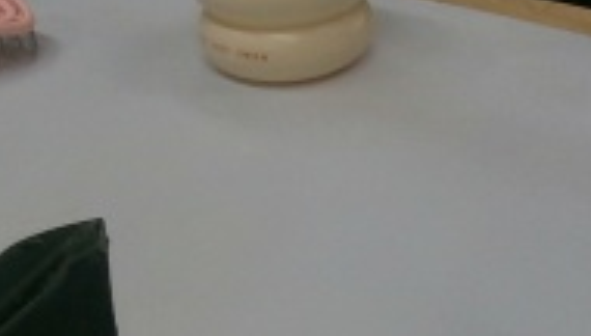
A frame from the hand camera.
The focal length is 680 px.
Prompt: How far does the surface at (147, 85) lie from the point of view of this shot?
Response: Approx. 39.3 centimetres.

Prompt: As seen in the photo, which lies farther from the camera: the surface at (219, 163) or the surface at (160, 29)?
Response: The surface at (160, 29).

Prompt: Out of the surface at (362, 26) and the surface at (29, 331), which one is the farther away?
Response: The surface at (362, 26).

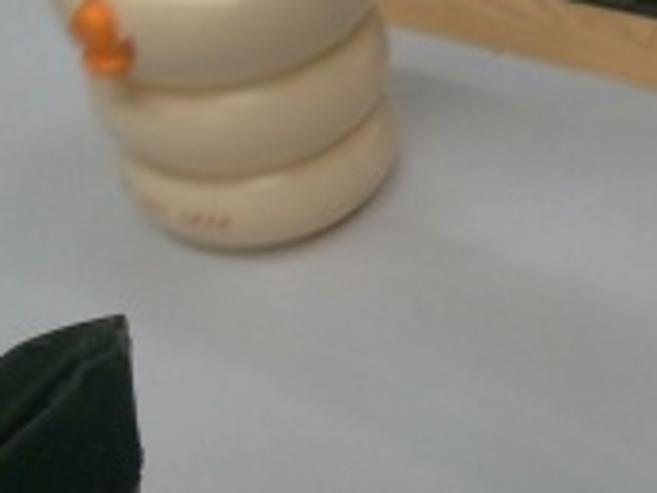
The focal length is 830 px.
Prompt: How far does the surface at (127, 438) lie from the point of view of this shot?
Response: Approx. 8.8 centimetres.

Prompt: As seen in the photo, which lies farther from the camera: the surface at (77, 286) or the surface at (165, 108)?
Response: The surface at (77, 286).

Prompt: Out of the surface at (514, 438) and the surface at (142, 286), which one is the farther away?
Response: The surface at (142, 286).

